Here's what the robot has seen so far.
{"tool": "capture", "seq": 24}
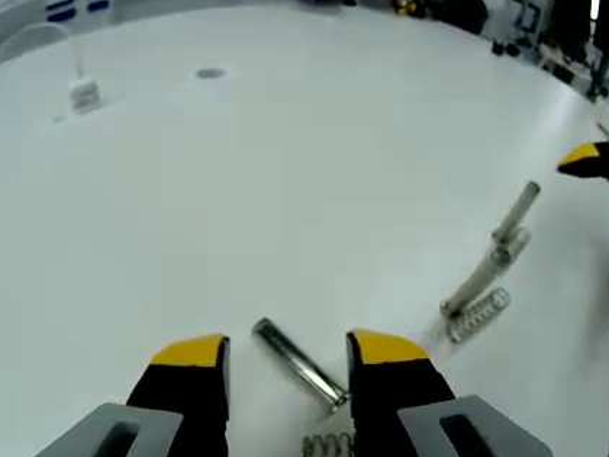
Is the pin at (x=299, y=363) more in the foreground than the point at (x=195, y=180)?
yes
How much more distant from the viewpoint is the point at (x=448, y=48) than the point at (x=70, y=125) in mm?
roughly 466 mm
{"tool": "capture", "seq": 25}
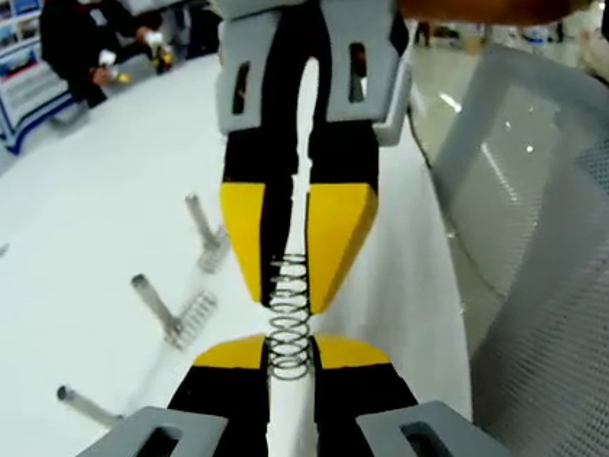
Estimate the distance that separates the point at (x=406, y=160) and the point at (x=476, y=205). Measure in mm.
roughly 114 mm
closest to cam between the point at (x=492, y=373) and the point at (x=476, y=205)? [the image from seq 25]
the point at (x=492, y=373)
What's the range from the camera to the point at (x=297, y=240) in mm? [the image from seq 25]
roughly 276 mm
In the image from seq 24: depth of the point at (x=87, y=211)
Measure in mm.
roughly 187 mm
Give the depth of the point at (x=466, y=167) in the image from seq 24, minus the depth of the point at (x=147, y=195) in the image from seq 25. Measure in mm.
-88 mm
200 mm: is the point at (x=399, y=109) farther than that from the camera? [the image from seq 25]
no
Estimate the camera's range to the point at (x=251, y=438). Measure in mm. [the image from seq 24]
roughly 118 mm
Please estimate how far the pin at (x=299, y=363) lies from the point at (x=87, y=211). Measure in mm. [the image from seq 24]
roughly 180 mm
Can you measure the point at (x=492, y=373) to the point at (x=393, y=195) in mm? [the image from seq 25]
roughly 197 mm
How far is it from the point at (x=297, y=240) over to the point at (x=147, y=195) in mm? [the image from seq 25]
roughly 233 mm
